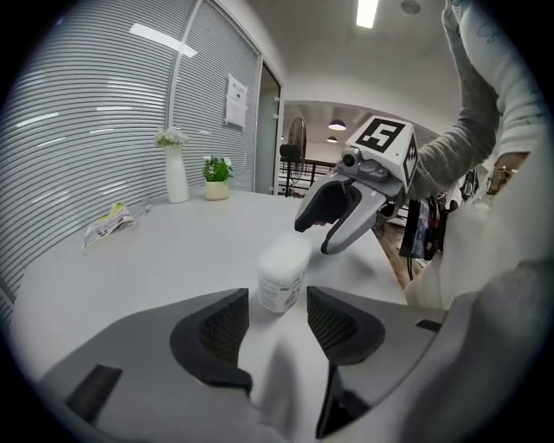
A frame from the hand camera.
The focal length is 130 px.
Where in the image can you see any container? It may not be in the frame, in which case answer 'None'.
(283, 276)

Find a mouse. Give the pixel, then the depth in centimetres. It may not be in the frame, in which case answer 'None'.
None

